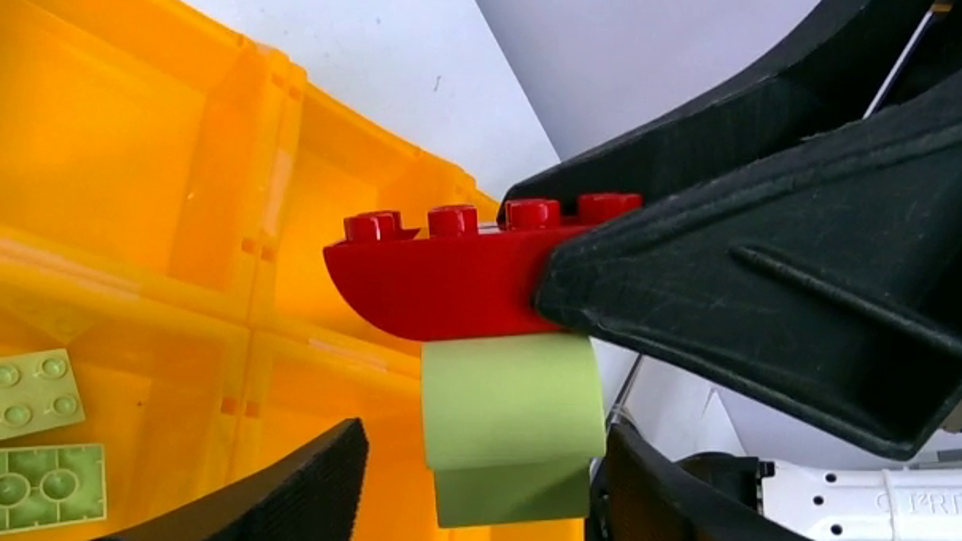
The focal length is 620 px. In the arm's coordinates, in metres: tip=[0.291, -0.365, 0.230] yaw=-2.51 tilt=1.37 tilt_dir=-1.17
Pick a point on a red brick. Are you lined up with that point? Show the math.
Red brick: at (447, 266)
Where the gripper would land if lowered vertically: (482, 432)
Offset right in the image ≈ -0.040 m
Offset up in the image ≈ 0.015 m
Image right, in the arm's axes = (cos(yaw), sin(yaw)) = (cos(-2.51), sin(-2.51)) = (-0.807, -0.590)
Image up, in the arm's axes = (-sin(yaw), cos(yaw)) = (0.590, -0.807)
Move = offset right * image right + offset up * image up = -0.040 * (-0.807, -0.590) + 0.015 * (0.590, -0.807) = (0.041, 0.011) m
Goal = tip + move = (0.291, -0.365) + (0.041, 0.011) = (0.332, -0.354) m
Distance to move = sqrt(0.041^2 + 0.011^2) = 0.042 m
Lined up (within 0.02 m)? 0.042 >= 0.02, so no
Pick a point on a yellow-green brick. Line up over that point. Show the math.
Yellow-green brick: at (509, 420)
Where the gripper would land if lowered vertically: (482, 432)
Offset right in the image ≈ -0.022 m (measured parallel to the ground, though from here the point appears right of the landing spot)
Offset up in the image ≈ -0.008 m
Image right, in the arm's axes = (cos(yaw), sin(yaw)) = (cos(-2.51), sin(-2.51)) = (-0.807, -0.590)
Image up, in the arm's axes = (-sin(yaw), cos(yaw)) = (0.590, -0.807)
Move = offset right * image right + offset up * image up = -0.022 * (-0.807, -0.590) + (-0.008) * (0.590, -0.807) = (0.013, 0.019) m
Goal = tip + move = (0.291, -0.365) + (0.013, 0.019) = (0.304, -0.346) m
Distance to move = sqrt(0.013^2 + 0.019^2) = 0.023 m
Lined up before moving (within 0.02 m)? 0.023 >= 0.02, so no
